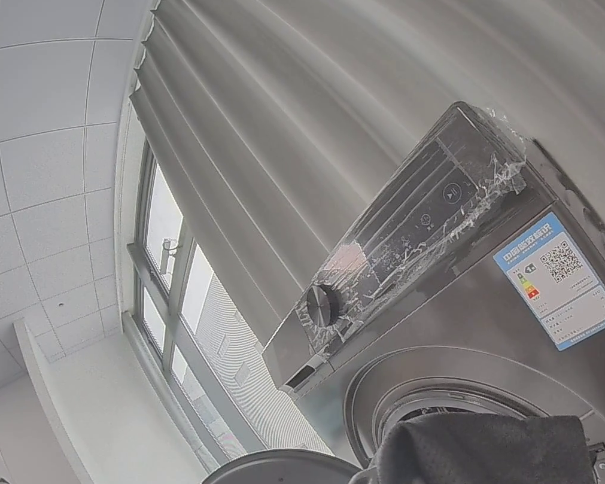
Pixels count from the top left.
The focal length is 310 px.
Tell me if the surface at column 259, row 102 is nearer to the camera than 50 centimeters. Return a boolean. False
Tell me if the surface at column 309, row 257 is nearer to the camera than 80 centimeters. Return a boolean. False
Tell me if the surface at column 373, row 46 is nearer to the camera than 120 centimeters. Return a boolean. True
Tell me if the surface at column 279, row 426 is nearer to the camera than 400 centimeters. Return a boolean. True
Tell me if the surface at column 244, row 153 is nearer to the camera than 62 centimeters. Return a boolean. False
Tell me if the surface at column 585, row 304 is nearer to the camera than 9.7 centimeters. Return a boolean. False
